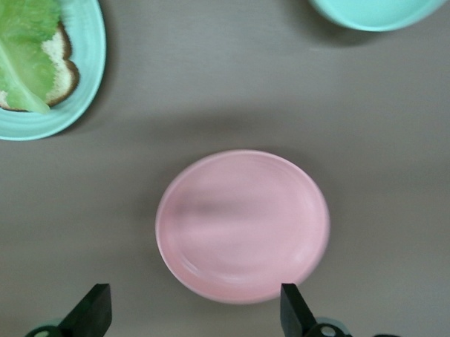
| the blue plate at [82, 20] horizontal side vs hand | Left |
| end effector approach offset of the blue plate at [82, 20] | 12.5 cm |
| the pink plate at [243, 218] fingertip range | 19.3 cm |
| Image vertical correction to aim the gripper at the blue plate at [82, 20] | Up |
